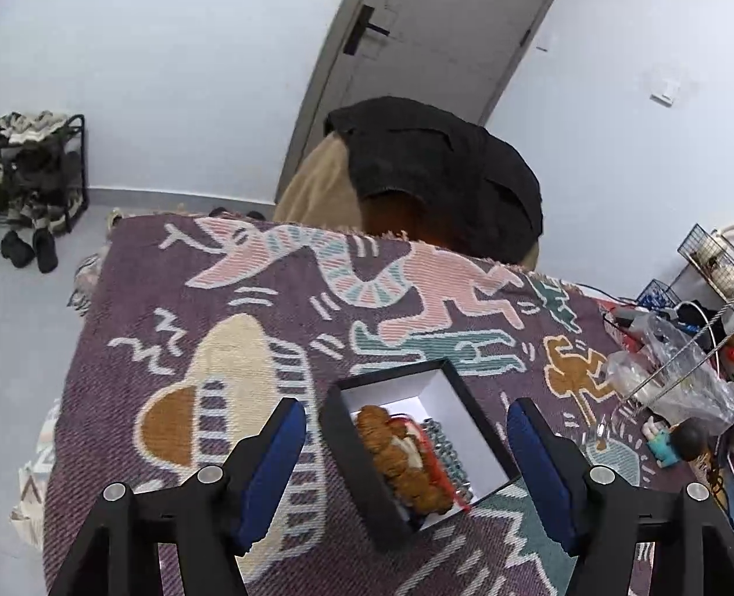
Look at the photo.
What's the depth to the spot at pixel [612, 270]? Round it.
37in
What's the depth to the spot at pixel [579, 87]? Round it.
41in
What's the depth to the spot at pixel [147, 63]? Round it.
41in
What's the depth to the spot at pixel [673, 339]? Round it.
18in
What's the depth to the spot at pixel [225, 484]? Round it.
3in
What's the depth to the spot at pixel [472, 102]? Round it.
60in
